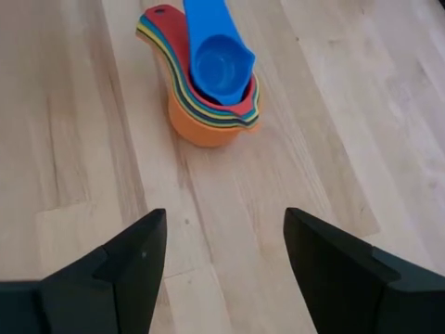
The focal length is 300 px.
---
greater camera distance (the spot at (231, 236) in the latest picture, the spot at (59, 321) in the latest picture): the spot at (231, 236) in the latest picture
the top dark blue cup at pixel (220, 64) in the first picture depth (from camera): 0.25 metres
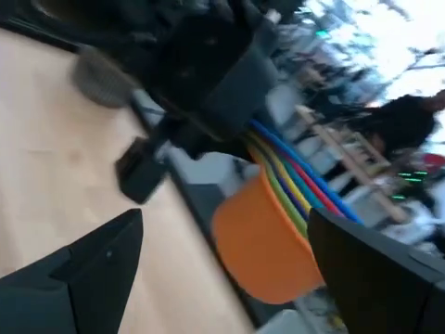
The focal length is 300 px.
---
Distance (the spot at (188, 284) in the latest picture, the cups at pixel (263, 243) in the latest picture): 0.28 metres
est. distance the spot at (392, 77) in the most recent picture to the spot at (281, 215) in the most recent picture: 4.23 metres
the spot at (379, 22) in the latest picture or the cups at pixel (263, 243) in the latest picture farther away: the spot at (379, 22) in the latest picture
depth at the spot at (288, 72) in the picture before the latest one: 0.37 metres
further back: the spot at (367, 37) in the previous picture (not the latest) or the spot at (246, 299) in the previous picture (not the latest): the spot at (367, 37) in the previous picture (not the latest)
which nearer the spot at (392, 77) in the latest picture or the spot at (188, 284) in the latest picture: the spot at (188, 284) in the latest picture
